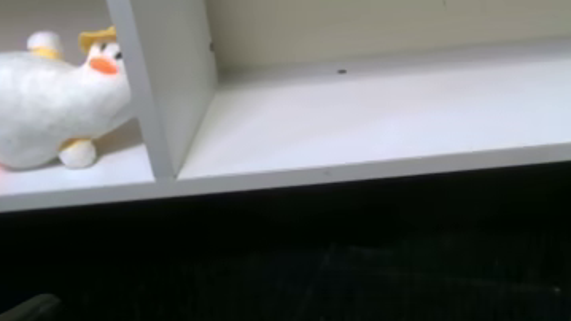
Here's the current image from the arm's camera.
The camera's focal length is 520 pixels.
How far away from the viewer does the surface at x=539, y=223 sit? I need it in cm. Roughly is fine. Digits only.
36
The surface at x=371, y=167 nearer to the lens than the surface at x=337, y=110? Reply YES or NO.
YES
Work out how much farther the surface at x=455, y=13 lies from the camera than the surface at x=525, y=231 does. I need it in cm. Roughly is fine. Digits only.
9
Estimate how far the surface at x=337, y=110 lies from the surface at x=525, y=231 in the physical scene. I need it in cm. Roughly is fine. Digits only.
16
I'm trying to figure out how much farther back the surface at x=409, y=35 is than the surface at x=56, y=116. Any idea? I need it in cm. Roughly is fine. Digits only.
13
